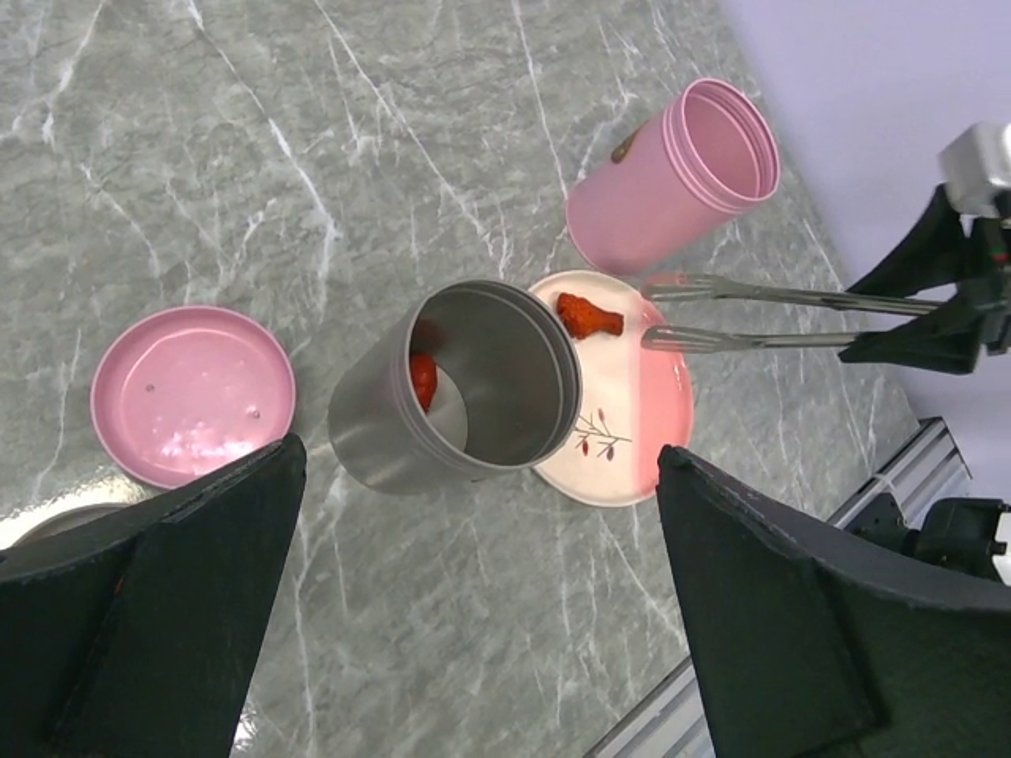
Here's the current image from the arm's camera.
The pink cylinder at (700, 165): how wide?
10.0 centimeters
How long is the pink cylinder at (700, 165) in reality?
18.5 centimeters
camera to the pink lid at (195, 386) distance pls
38.6 centimeters
